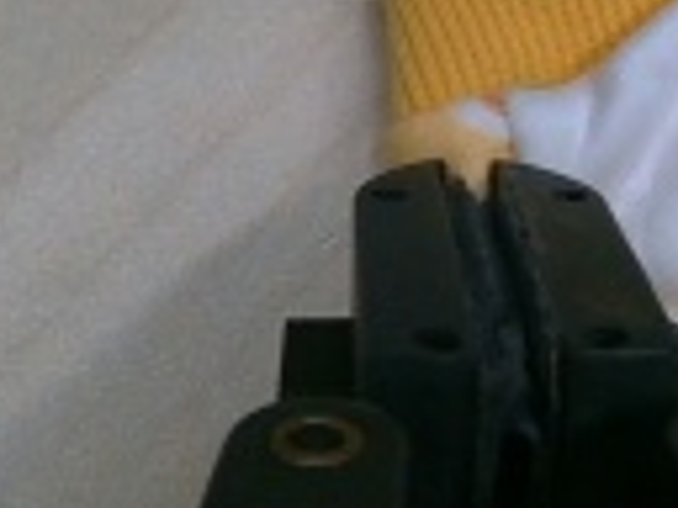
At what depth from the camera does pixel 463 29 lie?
10.0 cm

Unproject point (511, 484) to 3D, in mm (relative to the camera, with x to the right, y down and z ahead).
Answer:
(12, 16, 80)

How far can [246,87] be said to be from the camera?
4.78 inches

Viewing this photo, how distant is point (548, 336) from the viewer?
78 millimetres

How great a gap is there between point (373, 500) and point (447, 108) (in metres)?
0.043

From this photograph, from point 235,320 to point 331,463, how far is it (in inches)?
1.80

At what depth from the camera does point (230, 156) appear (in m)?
0.119

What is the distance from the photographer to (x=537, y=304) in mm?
80

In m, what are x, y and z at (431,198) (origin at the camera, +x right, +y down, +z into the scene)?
(0.008, -0.005, 0.094)

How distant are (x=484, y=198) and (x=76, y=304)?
0.042 metres

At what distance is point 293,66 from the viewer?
0.123m

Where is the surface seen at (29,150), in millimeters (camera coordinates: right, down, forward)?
(-31, -11, 117)

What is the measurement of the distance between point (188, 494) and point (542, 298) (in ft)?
0.146

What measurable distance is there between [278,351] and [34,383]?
2.3 centimetres

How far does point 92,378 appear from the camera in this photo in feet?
0.364

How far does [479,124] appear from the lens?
9.8 cm

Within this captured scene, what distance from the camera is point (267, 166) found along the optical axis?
11.9 cm
